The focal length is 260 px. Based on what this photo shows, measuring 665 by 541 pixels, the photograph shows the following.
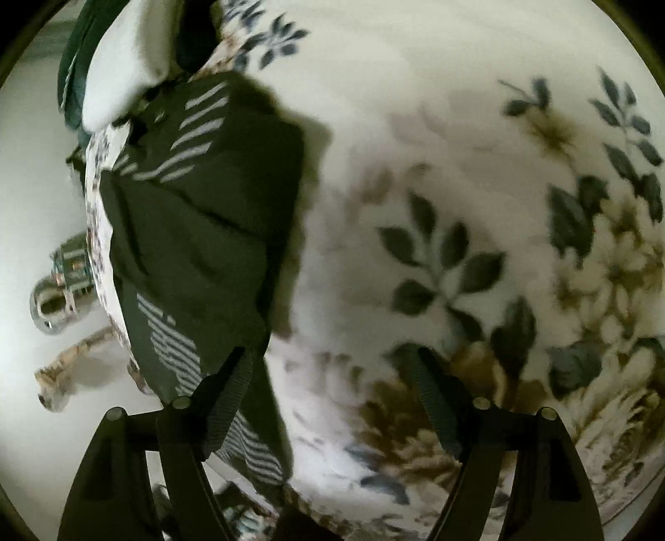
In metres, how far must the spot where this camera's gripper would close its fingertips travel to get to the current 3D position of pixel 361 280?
0.051

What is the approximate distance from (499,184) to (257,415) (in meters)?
0.281

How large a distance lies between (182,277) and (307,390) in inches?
6.98

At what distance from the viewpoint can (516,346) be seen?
0.118 m

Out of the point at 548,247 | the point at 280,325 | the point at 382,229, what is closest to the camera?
the point at 548,247

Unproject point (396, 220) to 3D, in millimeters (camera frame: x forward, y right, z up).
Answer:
(139, 37, 35)

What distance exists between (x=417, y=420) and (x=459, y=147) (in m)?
0.178

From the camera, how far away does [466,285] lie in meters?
0.127

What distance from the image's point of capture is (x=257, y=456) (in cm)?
26.4

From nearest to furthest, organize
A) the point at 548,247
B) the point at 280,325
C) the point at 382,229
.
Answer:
the point at 548,247
the point at 382,229
the point at 280,325

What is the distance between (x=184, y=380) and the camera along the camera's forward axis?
12.74 inches

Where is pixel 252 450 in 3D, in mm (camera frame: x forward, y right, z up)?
(263, -97, -209)

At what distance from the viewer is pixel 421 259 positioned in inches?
5.41

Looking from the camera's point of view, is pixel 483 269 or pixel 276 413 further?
pixel 276 413

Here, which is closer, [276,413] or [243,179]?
[243,179]

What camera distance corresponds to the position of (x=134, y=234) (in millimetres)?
296

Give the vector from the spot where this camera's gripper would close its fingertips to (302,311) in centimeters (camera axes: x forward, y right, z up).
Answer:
(5.8, -2.1, 1.6)

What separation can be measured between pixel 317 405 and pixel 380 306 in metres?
0.112

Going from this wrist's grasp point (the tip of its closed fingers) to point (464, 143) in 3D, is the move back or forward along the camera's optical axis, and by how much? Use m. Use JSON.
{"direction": "back", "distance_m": 0.025}

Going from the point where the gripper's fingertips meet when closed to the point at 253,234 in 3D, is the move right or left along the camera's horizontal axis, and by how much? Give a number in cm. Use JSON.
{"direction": "left", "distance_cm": 5.6}

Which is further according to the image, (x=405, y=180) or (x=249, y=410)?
(x=249, y=410)

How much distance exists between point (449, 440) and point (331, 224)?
134 millimetres

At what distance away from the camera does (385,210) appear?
0.459 ft

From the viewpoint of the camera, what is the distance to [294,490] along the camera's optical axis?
0.916 feet

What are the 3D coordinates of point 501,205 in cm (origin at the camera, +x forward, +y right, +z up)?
(10.3, 8.6, 3.9)

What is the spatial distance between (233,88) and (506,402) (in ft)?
1.018

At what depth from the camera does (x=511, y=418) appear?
6.0cm
